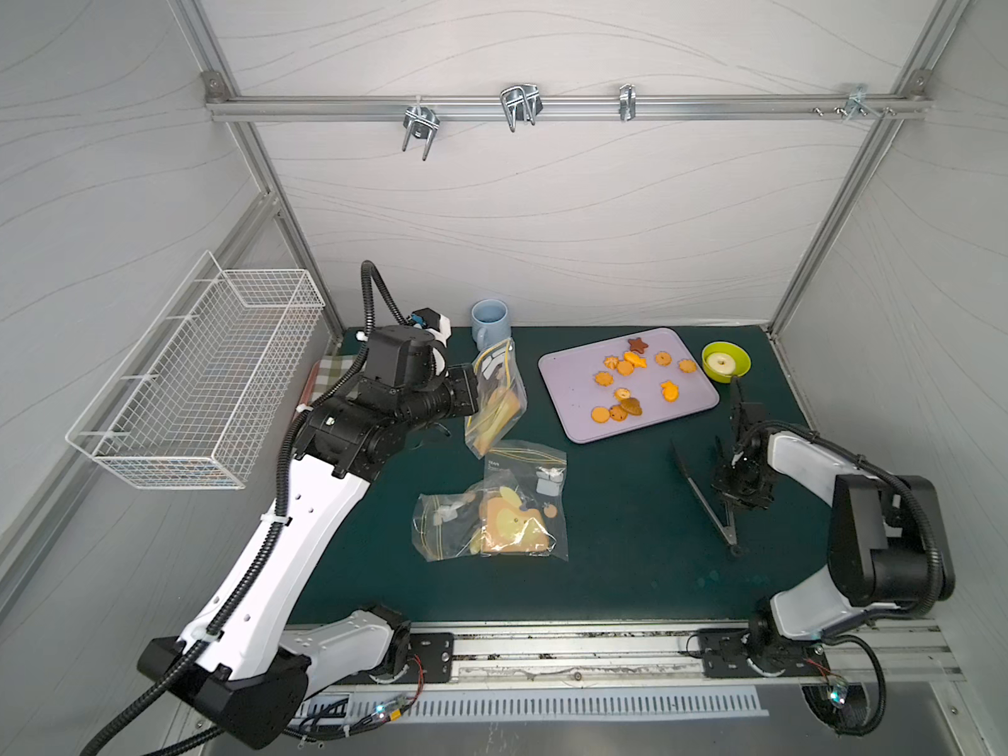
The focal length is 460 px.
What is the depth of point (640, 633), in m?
0.790
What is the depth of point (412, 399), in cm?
53.4
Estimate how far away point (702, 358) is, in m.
1.121
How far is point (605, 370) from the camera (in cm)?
114.4
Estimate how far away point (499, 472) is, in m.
0.917
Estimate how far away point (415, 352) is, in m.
0.497
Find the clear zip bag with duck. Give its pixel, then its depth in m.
(496, 516), 0.861 m
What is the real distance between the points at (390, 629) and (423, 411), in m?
0.338
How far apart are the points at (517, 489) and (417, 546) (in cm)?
20.9
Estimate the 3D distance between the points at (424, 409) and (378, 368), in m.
0.079
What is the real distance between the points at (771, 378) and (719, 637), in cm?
65.8
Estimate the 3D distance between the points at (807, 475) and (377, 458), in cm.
53.2
